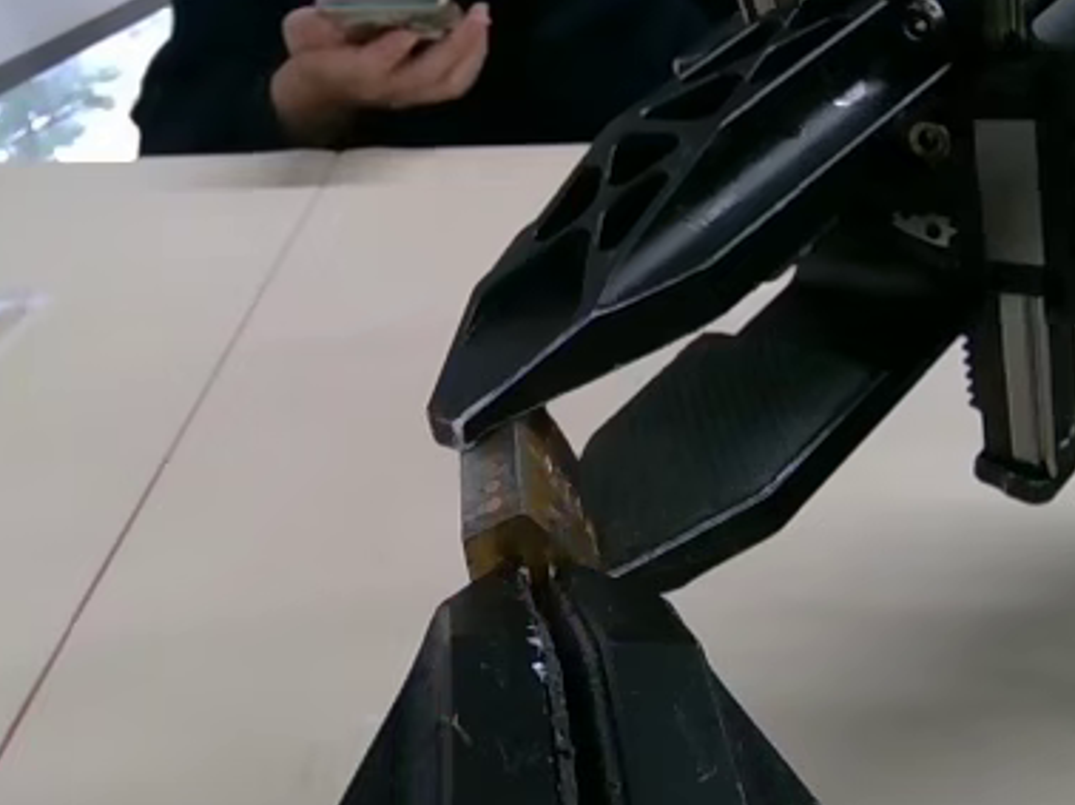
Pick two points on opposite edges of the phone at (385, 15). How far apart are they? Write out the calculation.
Actual size ≈ 7.8 cm
Endpoints: (322, 15), (459, 15)
Size in the image = 459 − 322 = 137 px
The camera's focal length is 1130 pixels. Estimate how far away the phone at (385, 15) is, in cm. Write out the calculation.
Distance from the camera = focal length × actual size / size in the image = 1130 × 7.8 / 137 = 64.3 cm
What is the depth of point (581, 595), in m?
0.088
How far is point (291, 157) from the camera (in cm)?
68.8
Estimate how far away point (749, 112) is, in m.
0.114
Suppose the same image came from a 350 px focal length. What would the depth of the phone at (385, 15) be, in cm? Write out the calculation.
Distance from the camera = focal length × actual size / size in the image = 350 × 7.8 / 137 = 19.9 cm
